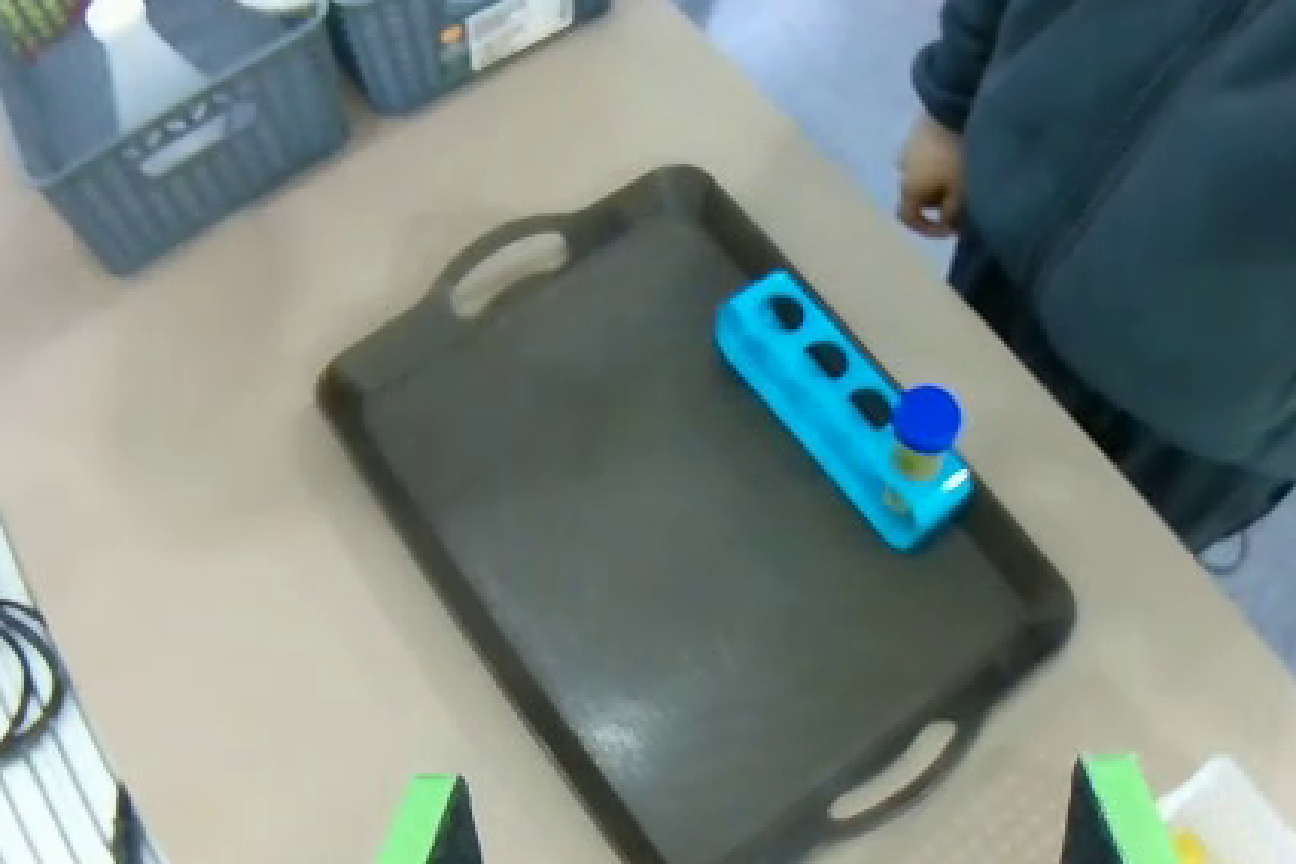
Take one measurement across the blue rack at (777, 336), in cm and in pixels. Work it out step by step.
Actual size ≈ 17.2 cm
Edges: (739, 296), (943, 522)
Size in pixels = sqrt((943 - 739)^2 + (522 - 296)^2) = 304 px
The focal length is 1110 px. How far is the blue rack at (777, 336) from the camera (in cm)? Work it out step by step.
Depth = focal length * actual size / size in pixels = 1110 * 17.2 / 304 = 62.8 cm
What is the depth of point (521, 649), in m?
0.595
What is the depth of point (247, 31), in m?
0.752
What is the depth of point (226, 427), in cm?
63.7
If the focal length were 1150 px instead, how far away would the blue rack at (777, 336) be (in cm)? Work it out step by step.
Depth = focal length * actual size / size in pixels = 1150 * 17.2 / 304 = 65.1 cm
